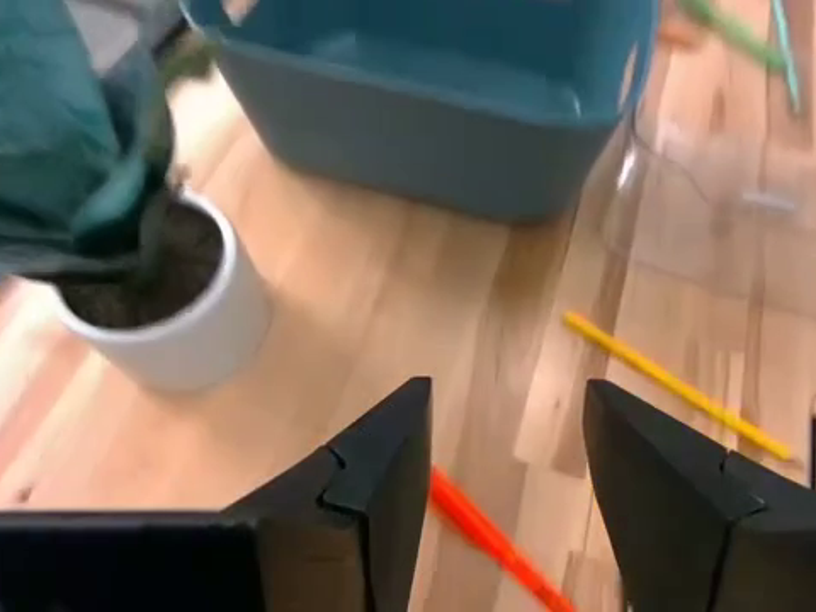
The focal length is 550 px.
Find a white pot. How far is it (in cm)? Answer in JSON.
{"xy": [182, 354], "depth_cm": 29.6}
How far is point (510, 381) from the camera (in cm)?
34.9
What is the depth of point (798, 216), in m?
0.426
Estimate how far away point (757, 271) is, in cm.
40.1
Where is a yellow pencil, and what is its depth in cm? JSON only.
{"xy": [631, 357], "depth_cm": 35.7}
